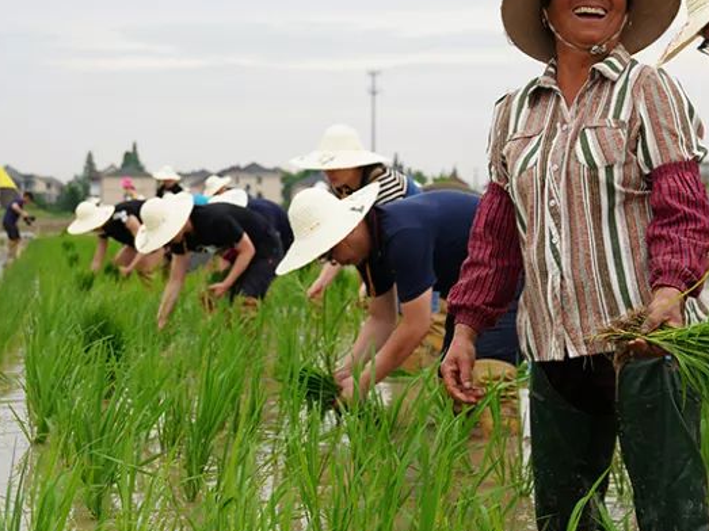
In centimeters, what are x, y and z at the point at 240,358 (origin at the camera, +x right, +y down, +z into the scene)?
(-31, 25, 387)

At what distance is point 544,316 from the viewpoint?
8.71 ft

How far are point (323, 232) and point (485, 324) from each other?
992 mm

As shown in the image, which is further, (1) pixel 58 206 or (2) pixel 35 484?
(1) pixel 58 206

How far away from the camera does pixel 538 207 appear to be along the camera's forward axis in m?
2.63

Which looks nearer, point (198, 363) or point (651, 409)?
point (651, 409)

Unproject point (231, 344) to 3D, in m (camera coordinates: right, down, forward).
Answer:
(-0.36, 0.23, 4.11)

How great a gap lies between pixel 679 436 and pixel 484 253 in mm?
550

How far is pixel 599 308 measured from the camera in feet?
8.46

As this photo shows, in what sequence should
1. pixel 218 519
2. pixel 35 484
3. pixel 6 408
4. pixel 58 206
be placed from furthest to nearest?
pixel 58 206
pixel 6 408
pixel 35 484
pixel 218 519

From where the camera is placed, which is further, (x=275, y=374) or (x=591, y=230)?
(x=275, y=374)

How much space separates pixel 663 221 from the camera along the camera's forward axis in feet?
8.23

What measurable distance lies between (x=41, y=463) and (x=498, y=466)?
1186 mm

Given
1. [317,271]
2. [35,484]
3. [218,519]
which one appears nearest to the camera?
[218,519]

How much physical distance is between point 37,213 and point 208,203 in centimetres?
6303

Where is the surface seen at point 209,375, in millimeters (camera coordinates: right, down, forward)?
(-362, 276, 3520)

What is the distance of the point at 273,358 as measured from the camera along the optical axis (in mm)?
6172

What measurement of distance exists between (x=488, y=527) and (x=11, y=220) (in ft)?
54.8

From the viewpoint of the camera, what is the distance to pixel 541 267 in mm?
2654

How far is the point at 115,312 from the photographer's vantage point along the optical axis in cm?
572

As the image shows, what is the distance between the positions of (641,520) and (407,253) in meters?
1.35

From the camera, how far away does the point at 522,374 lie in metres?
3.49

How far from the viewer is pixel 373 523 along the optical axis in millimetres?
2391
